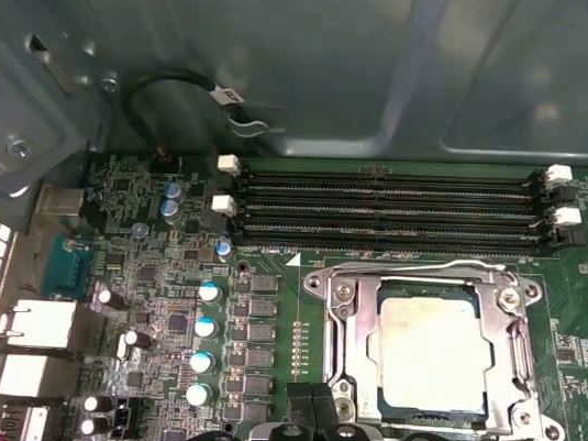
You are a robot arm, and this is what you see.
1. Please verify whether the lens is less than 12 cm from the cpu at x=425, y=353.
no
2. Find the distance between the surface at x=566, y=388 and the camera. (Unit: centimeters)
17.5
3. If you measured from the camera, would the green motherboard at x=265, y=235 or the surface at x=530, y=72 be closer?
surface at x=530, y=72
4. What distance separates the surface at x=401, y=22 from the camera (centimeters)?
14.3
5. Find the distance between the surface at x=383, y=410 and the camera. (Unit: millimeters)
167
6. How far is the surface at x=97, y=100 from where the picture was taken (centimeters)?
16.8
